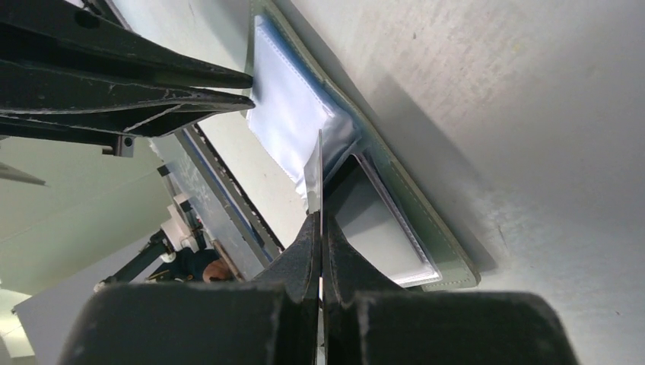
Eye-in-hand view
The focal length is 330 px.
1. Has the surface at (341, 134) got more than 0.3 meters of space between it and the camera? (Y/N)
N
2. I need to know: is the surface at (280, 125) nearer the camera than the surface at (129, 271) is? (Y/N)
Y
3. Does the gap between the lens and the surface at (171, 89) exceed 0.07 meters? (Y/N)
Y
4. Would you say the surface at (181, 36) lies more than 0.2 meters from where the camera is? (Y/N)
Y
5. I need to know: is the surface at (158, 208) over 2.3 meters from the camera? (Y/N)
N
